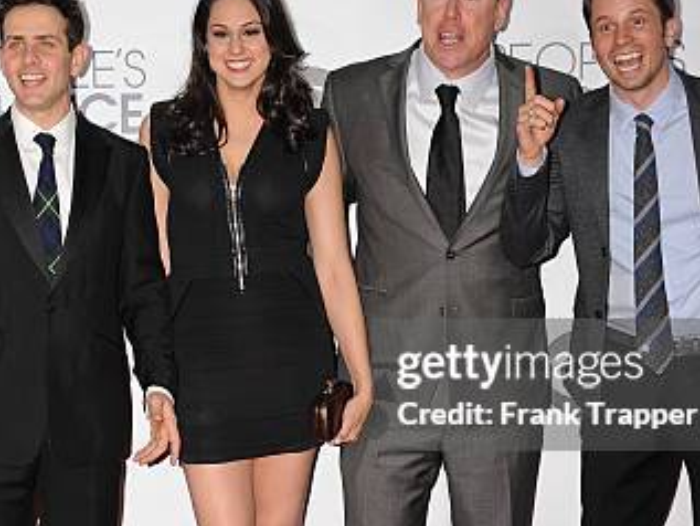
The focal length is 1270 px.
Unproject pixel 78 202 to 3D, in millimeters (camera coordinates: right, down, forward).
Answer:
(-672, -150, 3108)

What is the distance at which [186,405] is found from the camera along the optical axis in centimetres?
320

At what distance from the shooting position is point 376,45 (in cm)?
396

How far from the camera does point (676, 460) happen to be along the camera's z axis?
3392 millimetres

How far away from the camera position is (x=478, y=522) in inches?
135

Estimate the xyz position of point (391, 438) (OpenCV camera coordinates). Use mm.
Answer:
(111, 471, 3447)

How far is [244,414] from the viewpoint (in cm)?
318

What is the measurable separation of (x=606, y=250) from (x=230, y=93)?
3.48 ft

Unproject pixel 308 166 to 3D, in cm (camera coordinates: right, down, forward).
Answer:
(-11, -25, 331)

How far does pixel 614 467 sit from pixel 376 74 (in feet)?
4.04

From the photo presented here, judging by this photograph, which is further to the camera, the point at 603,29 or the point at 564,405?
the point at 564,405

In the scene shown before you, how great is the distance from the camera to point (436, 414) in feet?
11.4

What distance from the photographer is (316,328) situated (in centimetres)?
331

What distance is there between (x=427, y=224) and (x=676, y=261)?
646mm

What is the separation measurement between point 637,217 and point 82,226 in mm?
1422

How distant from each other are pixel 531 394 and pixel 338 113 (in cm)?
95

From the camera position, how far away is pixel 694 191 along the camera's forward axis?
3.36m

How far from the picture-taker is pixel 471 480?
3428 millimetres

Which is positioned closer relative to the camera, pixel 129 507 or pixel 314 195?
pixel 314 195

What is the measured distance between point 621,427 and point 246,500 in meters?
1.01

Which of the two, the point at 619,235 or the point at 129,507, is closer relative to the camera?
the point at 619,235
